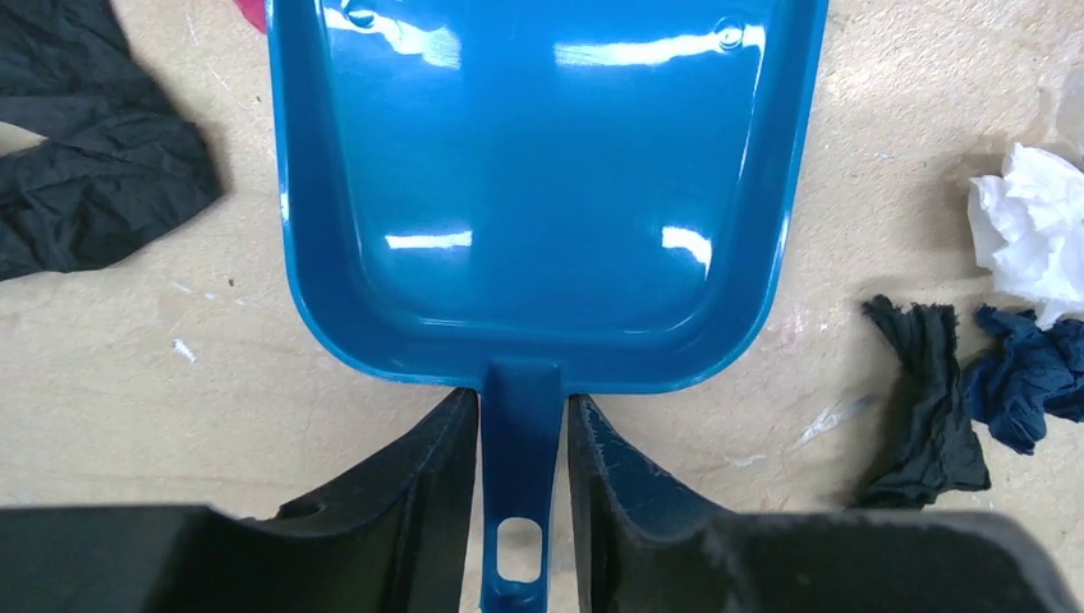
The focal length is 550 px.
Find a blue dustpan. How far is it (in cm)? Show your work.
Pixel: (540, 150)
Endpoints: (298, 306), (768, 306)
Size in the image = 768 - 298 = 470 px
Actual size ≈ 11.2 cm
Distance from the camera = focal length * actual size / size in the image = 550 * 11.2 / 470 = 13.1 cm
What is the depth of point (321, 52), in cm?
13.4
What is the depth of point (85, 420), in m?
0.169
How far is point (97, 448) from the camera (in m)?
0.171
